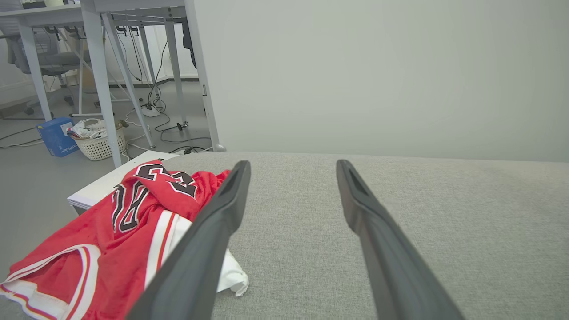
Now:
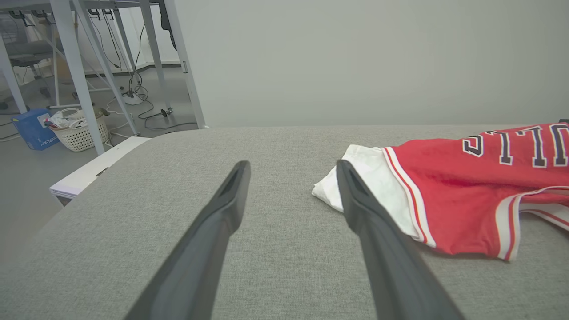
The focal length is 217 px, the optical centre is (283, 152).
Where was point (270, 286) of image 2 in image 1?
out of view
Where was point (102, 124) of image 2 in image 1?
[120, 135]
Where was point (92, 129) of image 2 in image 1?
[111, 140]
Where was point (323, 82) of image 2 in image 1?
[335, 109]
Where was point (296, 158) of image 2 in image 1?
[306, 189]
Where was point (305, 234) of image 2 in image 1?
[313, 272]
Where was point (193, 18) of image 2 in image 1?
[214, 46]
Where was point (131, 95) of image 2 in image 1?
[150, 107]
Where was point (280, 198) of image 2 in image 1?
[290, 232]
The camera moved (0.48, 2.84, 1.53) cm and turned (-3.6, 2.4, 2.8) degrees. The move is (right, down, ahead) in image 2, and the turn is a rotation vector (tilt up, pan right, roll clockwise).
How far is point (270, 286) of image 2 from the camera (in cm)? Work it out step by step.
Match in image 1: out of view, so can't triangulate
Depth by eye: about 19.1 cm
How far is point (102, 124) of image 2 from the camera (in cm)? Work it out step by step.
Match in image 1: (120, 135)
Lens distortion: too large to triangulate
Depth by eye: about 120.7 cm
